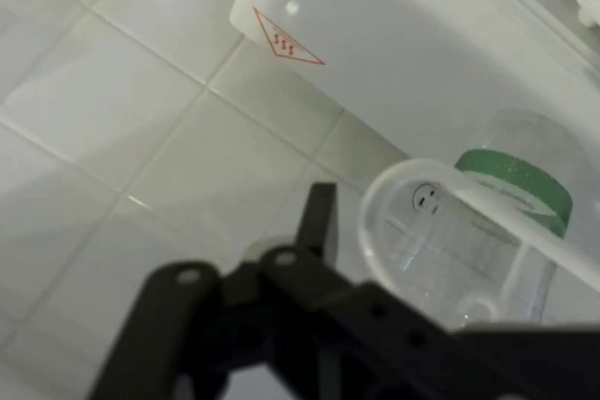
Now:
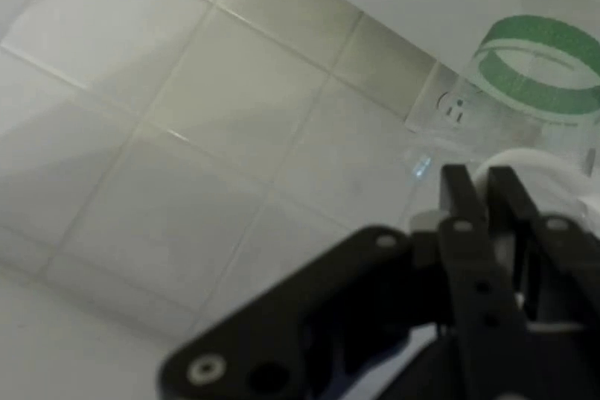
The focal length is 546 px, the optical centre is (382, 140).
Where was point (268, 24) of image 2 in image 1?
[256, 109]
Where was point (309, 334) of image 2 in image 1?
on the gripper
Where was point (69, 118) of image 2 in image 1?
[51, 190]
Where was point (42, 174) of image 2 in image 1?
[17, 246]
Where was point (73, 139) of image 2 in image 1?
[52, 212]
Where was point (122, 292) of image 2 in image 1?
[82, 371]
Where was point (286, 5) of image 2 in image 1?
[276, 92]
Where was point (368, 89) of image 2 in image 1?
[348, 177]
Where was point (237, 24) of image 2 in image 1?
[227, 108]
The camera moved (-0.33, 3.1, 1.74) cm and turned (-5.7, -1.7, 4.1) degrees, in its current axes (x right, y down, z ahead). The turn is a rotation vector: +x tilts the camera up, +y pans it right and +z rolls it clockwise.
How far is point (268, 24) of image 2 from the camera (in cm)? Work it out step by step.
Match in image 1: (256, 109)
Lens distortion: small
With the camera's turn undone = (256, 109) rotated by (5.7, 1.7, -4.1) degrees = (268, 63)
Shift in y = 63 − 24 = 39 px
Pixels from centre = 63 − 140 = -77 px
Depth = (focal length × move down − pixels from centre × move ahead) / shift = (546 × 3.1 − (-77) × 1.74) / 39 = (1692.6 − (-133.98)) / 39 = 1826.58 / 39 = 46.8 cm
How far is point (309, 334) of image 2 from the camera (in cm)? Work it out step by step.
Match in image 1: it moves with the camera, so can't triangulate
Depth ≈ 9.4 cm
